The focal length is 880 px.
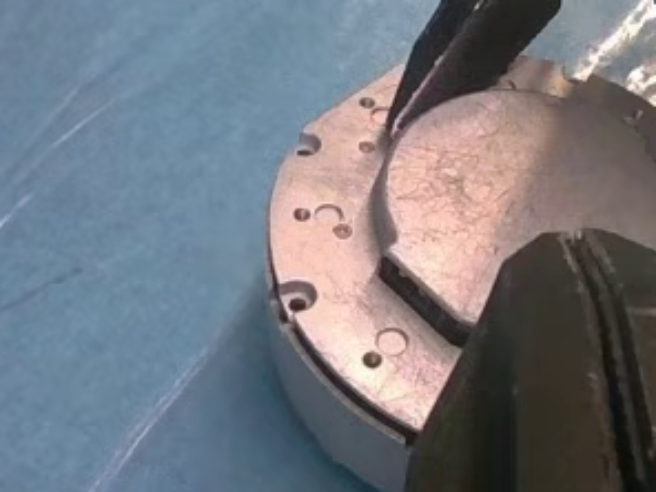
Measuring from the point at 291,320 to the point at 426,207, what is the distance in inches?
1.19

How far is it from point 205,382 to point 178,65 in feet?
0.308

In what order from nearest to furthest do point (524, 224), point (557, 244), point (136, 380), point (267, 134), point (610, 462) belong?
point (610, 462), point (557, 244), point (524, 224), point (136, 380), point (267, 134)

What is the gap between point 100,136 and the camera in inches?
8.70

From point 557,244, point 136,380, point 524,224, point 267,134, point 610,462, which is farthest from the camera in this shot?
point 267,134

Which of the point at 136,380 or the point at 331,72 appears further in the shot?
the point at 331,72

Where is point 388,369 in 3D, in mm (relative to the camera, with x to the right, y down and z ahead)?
(10, 20, 145)

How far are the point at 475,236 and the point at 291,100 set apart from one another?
95 millimetres

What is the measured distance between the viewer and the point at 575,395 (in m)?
0.067

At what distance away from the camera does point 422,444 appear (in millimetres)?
71

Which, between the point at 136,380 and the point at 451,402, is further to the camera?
the point at 136,380

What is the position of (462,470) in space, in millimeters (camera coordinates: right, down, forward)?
(10, 17, 65)

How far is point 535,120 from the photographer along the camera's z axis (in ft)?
0.533

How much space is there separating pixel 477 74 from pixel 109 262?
0.089 m

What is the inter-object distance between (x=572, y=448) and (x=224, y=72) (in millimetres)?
188

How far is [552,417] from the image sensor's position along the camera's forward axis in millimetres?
65

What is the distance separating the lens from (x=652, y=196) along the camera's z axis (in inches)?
5.98

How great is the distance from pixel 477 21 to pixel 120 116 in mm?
101

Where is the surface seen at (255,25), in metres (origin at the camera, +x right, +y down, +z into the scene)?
(-0.020, -0.062, 0.247)

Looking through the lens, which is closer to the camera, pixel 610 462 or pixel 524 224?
pixel 610 462

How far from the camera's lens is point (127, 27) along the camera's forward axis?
0.801 ft

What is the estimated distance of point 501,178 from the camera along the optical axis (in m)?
0.156

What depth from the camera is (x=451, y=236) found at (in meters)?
0.150
